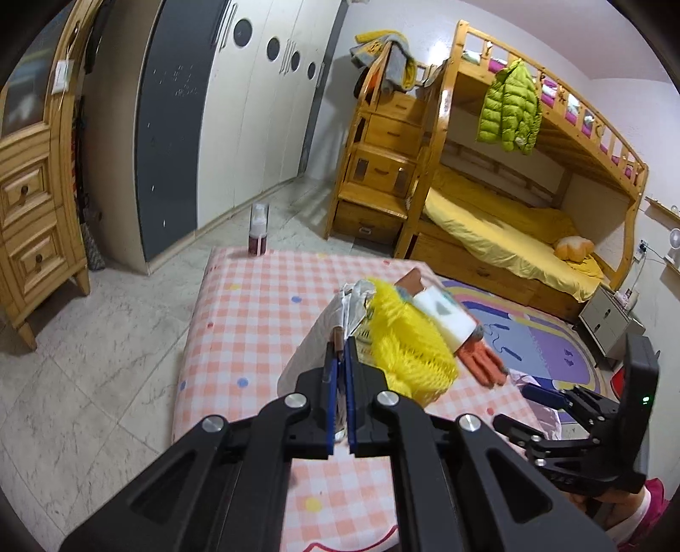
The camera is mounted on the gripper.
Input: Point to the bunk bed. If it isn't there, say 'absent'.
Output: (510, 237)
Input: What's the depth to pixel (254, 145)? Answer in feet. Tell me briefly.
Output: I'd say 4.7 ft.
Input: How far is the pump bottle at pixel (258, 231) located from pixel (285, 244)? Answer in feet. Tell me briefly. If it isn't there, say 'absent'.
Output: 3.2 ft
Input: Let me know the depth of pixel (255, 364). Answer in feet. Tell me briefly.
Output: It's 0.9 ft away.
